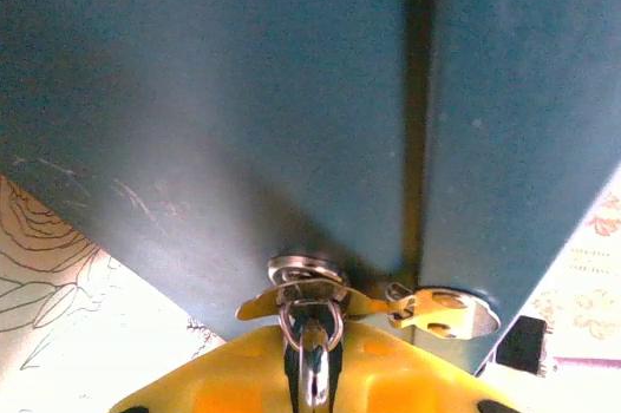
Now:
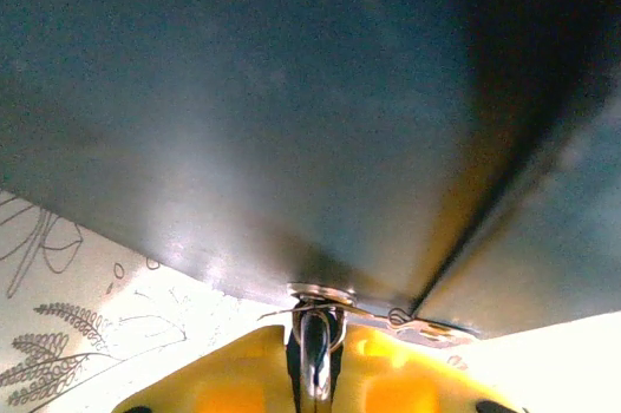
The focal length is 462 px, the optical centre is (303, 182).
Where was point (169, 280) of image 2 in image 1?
hidden
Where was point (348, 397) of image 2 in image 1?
moved
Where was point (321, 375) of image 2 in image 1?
moved
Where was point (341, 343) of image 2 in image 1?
moved
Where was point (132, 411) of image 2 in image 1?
on the gripper
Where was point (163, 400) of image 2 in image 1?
on the gripper
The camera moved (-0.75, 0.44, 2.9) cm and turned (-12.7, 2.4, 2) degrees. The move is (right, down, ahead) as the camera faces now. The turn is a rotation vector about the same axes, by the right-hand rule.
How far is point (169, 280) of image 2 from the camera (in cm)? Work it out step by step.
Same point in image 1: hidden, so can't triangulate
Estimated depth ≈ 11.7 cm
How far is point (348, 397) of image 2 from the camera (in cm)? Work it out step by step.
Same point in image 1: it moved, so can't triangulate
Estimated depth ≈ 6.5 cm
